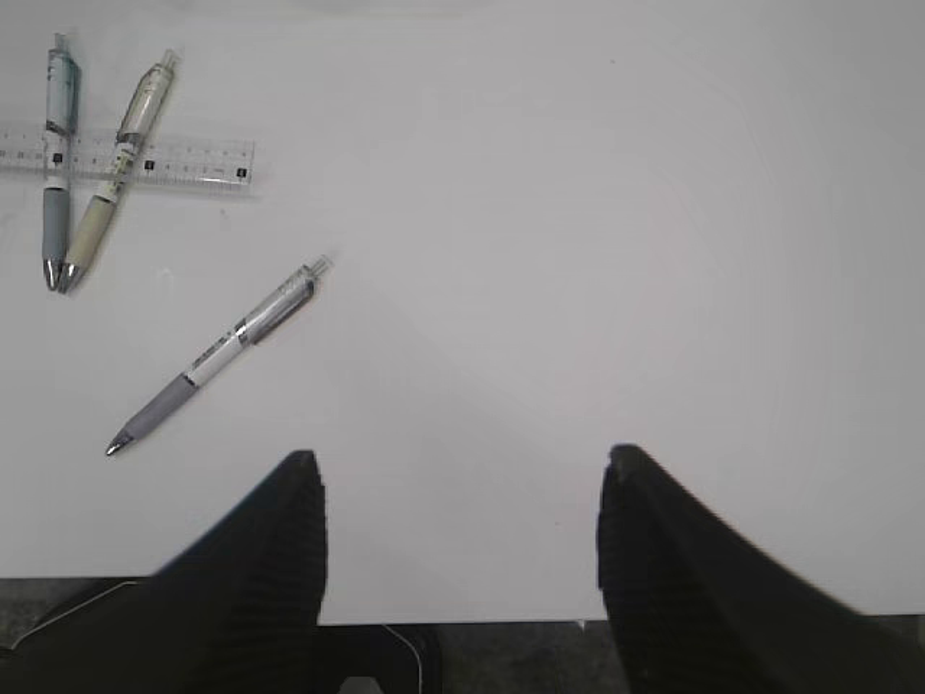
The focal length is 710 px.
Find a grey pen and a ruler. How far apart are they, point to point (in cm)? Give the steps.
Grey pen: pixel (62, 86), depth ≈ 39.7 cm
Ruler: pixel (178, 162), depth ≈ 39.2 cm
Difference across the image ≈ 7.9 cm
Depth difference = 39.7 − 39.2 = 0.5 cm
Distance = √(difference across the image² + depth difference²) = √(7.9² + 0.5²) = 7.9 cm
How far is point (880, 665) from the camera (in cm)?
6.2
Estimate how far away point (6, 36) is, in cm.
41.2
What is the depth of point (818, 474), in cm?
37.7
